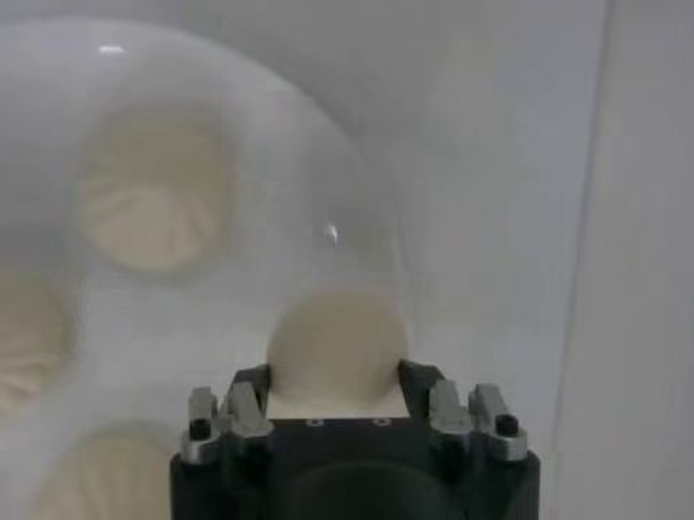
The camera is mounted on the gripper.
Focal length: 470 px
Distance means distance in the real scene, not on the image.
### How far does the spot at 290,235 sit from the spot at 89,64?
about 137 millimetres

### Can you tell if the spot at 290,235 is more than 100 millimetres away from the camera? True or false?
true

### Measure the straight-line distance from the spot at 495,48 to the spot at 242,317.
about 266 millimetres

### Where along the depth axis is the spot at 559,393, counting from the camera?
about 394 millimetres

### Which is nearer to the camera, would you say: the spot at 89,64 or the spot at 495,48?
the spot at 89,64

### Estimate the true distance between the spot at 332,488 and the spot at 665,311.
about 408 millimetres

